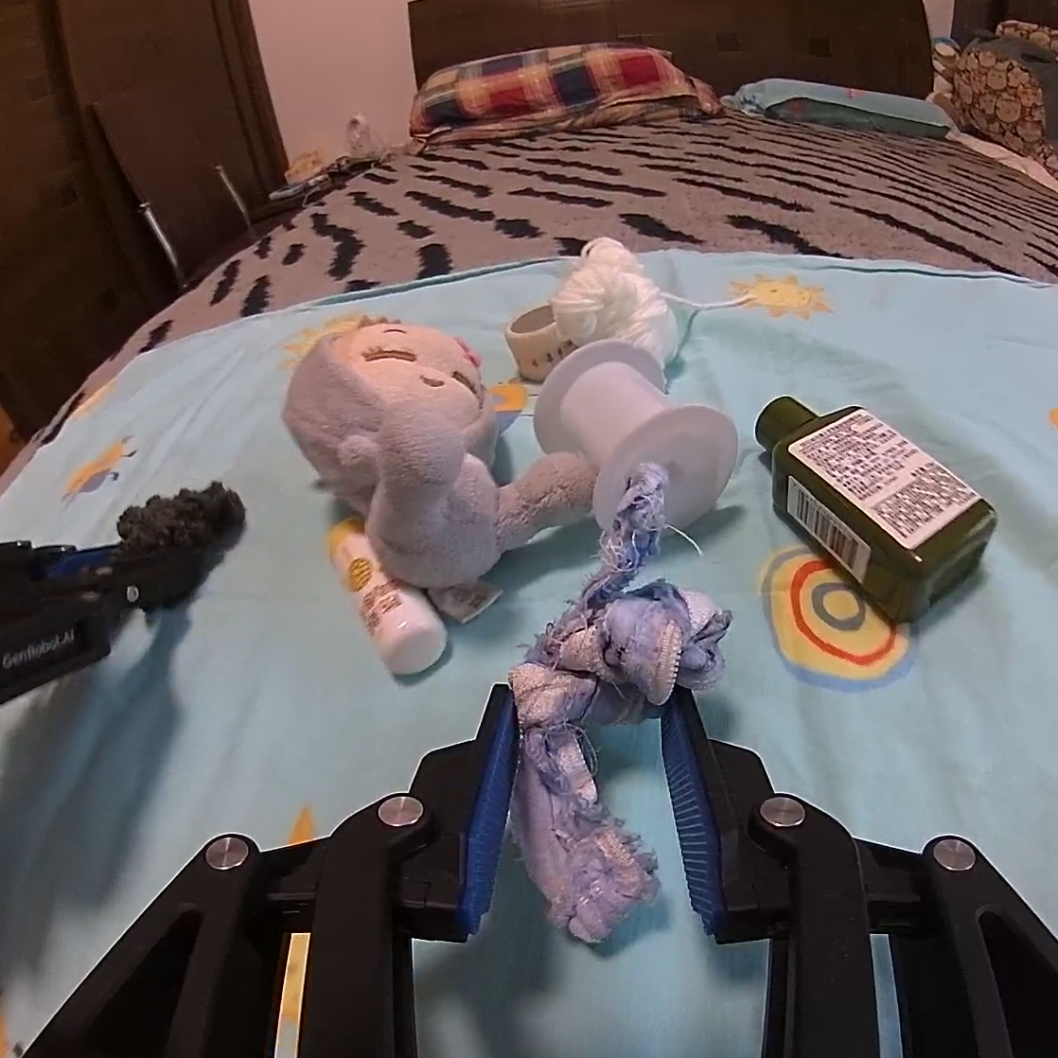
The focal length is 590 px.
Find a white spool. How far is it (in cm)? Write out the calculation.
Pixel: (604, 406)
Opposite edges: (548, 376), (709, 508)
Size in the image = √((709 - 548)² + (508 - 376)²) = 208 px
Actual size ≈ 6.4 cm
Distance from the camera = focal length × actual size / size in the image = 590 × 6.4 / 208 = 18.2 cm
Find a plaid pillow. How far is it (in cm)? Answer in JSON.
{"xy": [562, 85], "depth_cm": 95.7}
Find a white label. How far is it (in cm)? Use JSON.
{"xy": [861, 457], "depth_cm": 15.3}
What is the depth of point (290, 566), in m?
0.197
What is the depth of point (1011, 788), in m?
0.103
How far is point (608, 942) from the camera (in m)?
0.103
